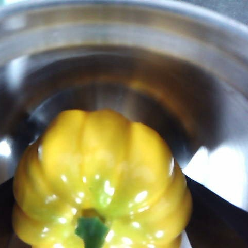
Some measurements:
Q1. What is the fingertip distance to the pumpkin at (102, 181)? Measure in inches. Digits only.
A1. 2.0

